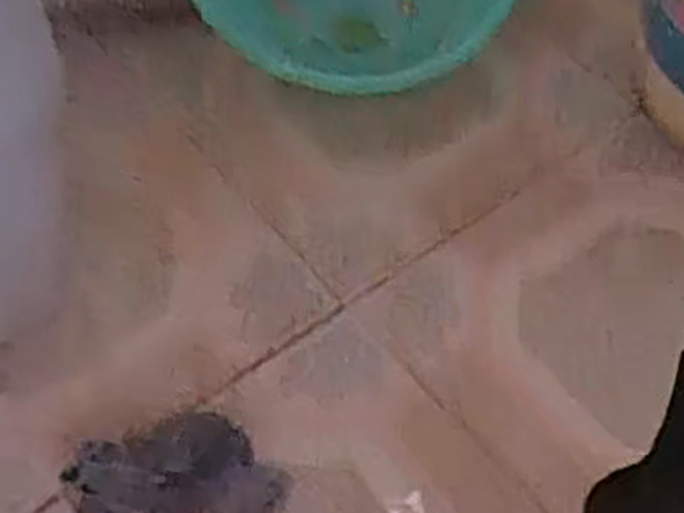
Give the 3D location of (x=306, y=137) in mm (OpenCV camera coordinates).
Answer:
(-28, -98, 881)

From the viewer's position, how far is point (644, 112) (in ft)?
2.883

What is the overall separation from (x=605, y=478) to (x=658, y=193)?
272 mm

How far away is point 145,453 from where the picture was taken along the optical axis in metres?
0.663

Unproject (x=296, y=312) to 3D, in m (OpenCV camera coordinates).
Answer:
(-0.033, 0.040, 0.781)

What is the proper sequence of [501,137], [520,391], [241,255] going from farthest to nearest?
[501,137] → [241,255] → [520,391]

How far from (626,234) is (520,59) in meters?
0.207

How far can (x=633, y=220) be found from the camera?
81.7 cm

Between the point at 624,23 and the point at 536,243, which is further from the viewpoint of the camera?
the point at 624,23

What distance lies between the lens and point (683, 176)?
84.7cm

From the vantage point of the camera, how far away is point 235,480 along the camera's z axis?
26.36 inches

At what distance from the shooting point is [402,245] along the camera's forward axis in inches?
36.39

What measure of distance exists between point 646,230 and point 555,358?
0.473ft

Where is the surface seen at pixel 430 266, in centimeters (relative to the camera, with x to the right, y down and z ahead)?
(6.5, 0.7, 78.2)

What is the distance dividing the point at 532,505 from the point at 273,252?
0.876 feet

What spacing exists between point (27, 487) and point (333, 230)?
0.337 meters

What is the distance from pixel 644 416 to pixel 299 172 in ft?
1.158

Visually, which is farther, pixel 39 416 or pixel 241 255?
pixel 241 255

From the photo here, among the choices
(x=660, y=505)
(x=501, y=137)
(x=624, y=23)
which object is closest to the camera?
(x=660, y=505)

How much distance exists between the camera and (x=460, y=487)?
678mm

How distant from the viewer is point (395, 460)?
68.4 cm

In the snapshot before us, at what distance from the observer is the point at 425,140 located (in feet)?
2.879
